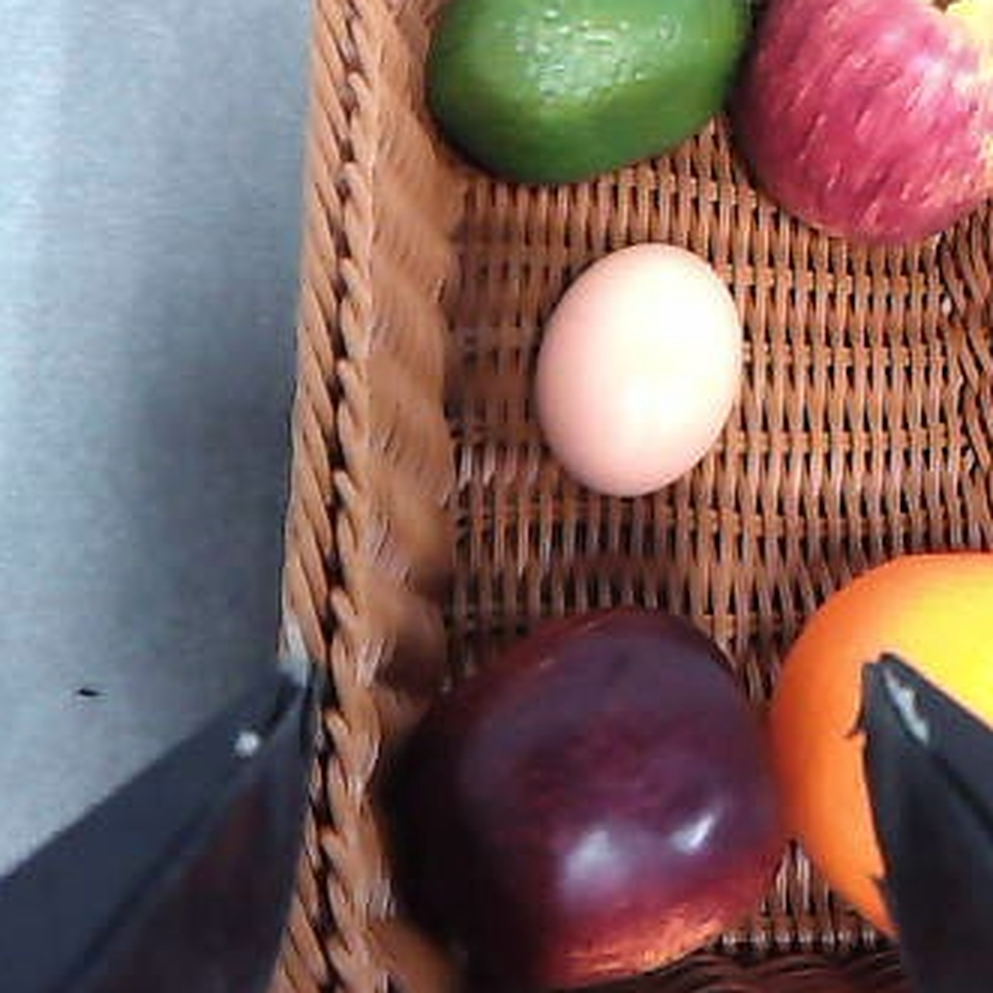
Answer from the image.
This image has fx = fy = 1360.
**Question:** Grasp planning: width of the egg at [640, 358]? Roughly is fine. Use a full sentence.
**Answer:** For the egg at [640, 358], the width is 0.04 metres.

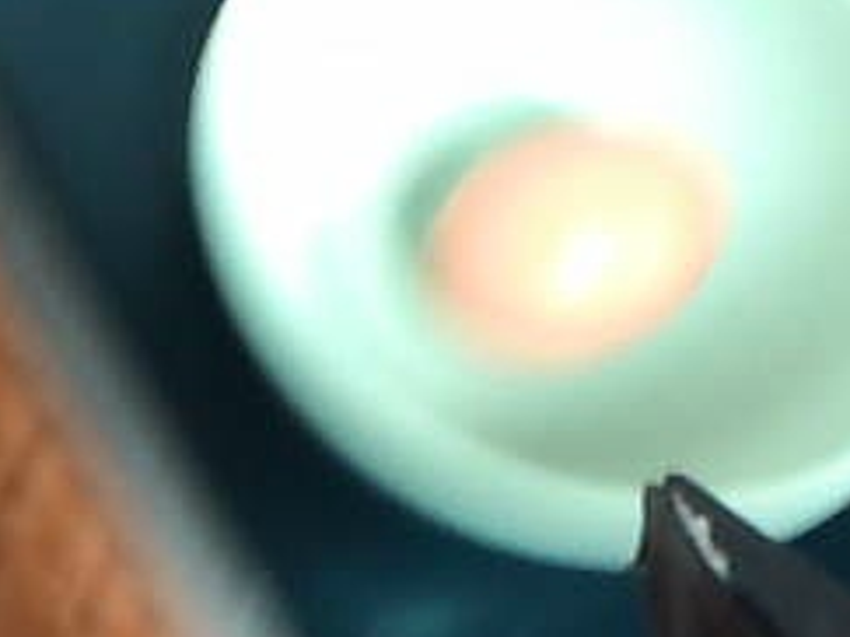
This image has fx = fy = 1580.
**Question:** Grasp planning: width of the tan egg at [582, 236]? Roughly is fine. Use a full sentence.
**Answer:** For the tan egg at [582, 236], the width is 0.06 metres.

